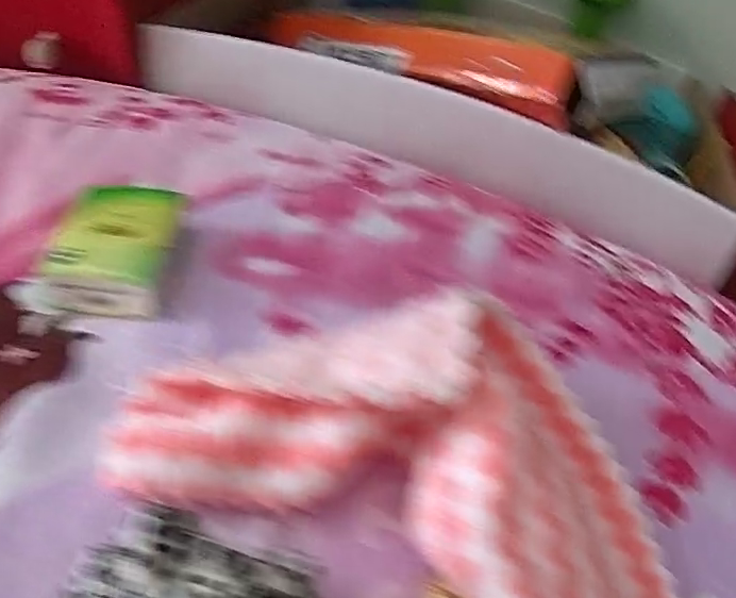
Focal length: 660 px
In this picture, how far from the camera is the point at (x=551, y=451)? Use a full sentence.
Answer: In camera coordinates, the point at (x=551, y=451) has a depth of 194 millimetres.
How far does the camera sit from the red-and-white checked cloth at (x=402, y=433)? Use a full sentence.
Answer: Along the camera's viewing axis, the red-and-white checked cloth at (x=402, y=433) is 199 millimetres out.
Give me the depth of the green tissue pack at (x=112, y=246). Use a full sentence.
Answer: From where the picture was taken, the green tissue pack at (x=112, y=246) is about 251 millimetres away.
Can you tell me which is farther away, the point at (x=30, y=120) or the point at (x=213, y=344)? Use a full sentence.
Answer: Of the point at (x=30, y=120) and the point at (x=213, y=344), the one sitting further away is the point at (x=30, y=120).
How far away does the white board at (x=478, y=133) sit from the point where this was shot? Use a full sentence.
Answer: From the viewpoint of this photo, the white board at (x=478, y=133) is 383 millimetres away.
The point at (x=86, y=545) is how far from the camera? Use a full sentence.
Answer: The distance between the lens and the point at (x=86, y=545) is 177 millimetres.
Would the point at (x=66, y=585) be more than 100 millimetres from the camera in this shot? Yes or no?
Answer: Yes
